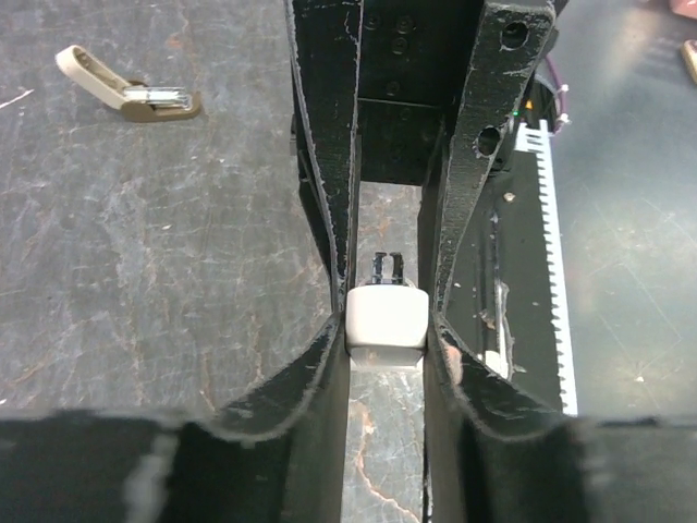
depth from camera for pixel <102, 305>
Measure in meters.
=> About 0.38 m.
What is the depth value of pixel <24, 73>? Measure in meters.
=> 0.46 m from the camera.
How far away from the viewer does pixel <377, 394> sit? Measure in meters.
=> Around 0.37 m.
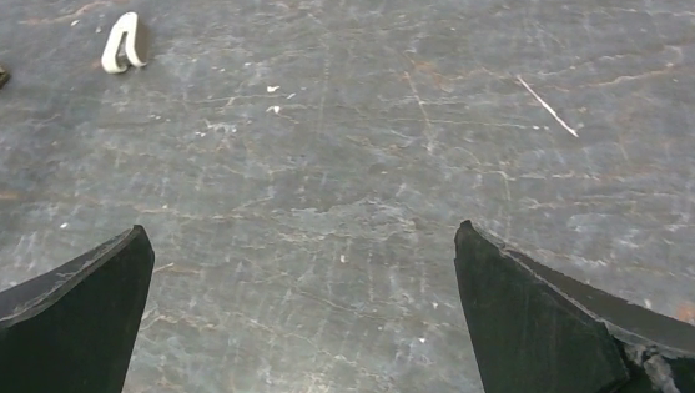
depth from camera for pixel <414, 303>
Measure in meters.
=> About 0.36 m.
What is the depth value of pixel <610, 275>? Measure in meters.
=> 0.34 m from the camera.
How far away from the viewer does pixel <558, 281> sit? Measure in meters.
=> Around 0.11 m.
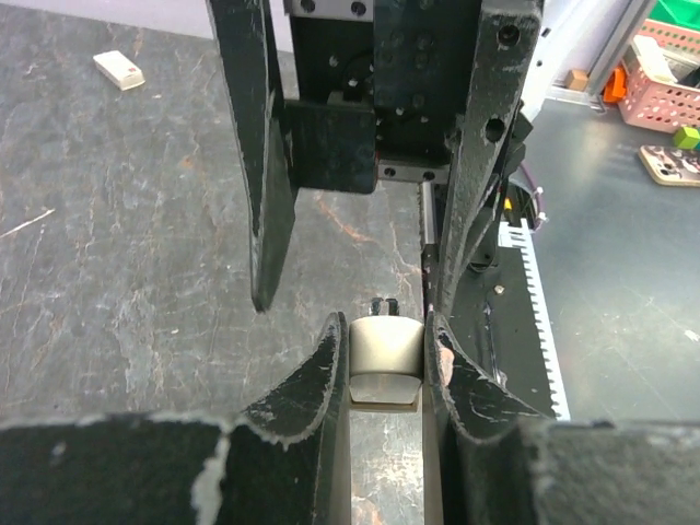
depth from camera for pixel <393, 482>
Measure in meters.
=> About 0.11 m.
What is the depth value of pixel <686, 148>? Measure in meters.
=> 0.68 m from the camera.
How far away from the viewer does pixel <295, 323> sit? Measure in meters.
=> Around 0.44 m.
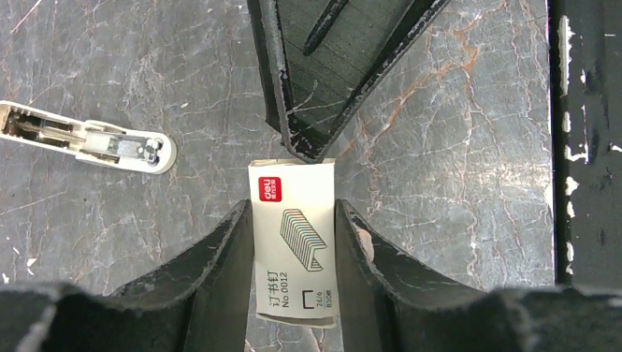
depth from camera for pixel <561, 183>
Measure in meters.
=> About 0.21 m.
What is the depth value of pixel <126, 239>? Measure in meters.
=> 0.27 m from the camera.
How far away from the viewer does pixel <415, 27> sit? Measure in meters.
=> Around 0.12 m.
